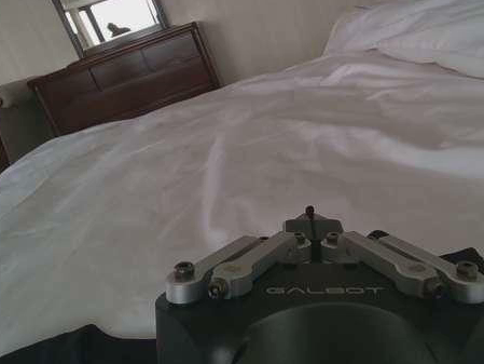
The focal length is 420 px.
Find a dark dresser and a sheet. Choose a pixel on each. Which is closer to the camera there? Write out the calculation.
Dark dresser: pixel (125, 82), depth ~ 280.0 cm
Sheet: pixel (448, 161), depth ~ 43.1 cm
Depths: 43.1 < 280.0
Answer: sheet
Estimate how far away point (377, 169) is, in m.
0.483
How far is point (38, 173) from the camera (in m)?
1.011
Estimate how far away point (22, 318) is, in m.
0.412
